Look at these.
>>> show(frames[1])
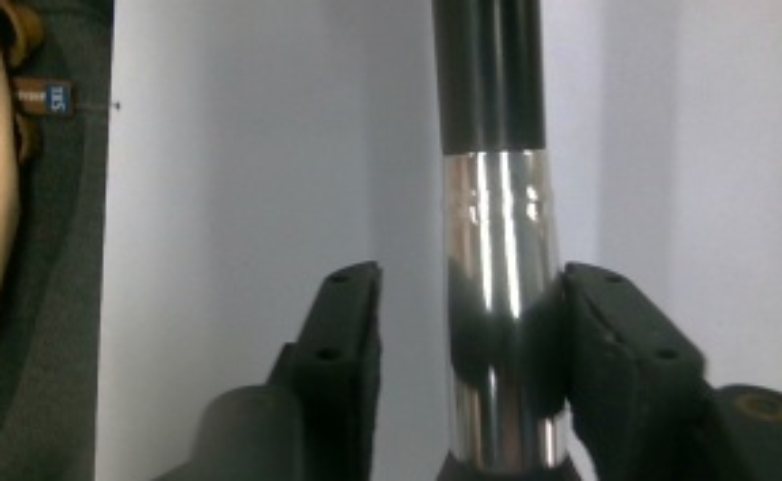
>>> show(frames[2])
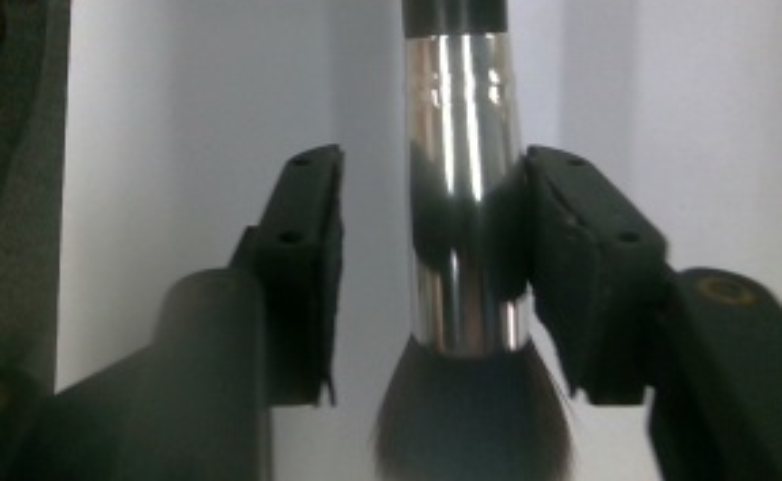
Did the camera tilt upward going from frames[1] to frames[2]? No.
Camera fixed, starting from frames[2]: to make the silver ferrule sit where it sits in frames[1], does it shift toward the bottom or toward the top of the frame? Toward the bottom.
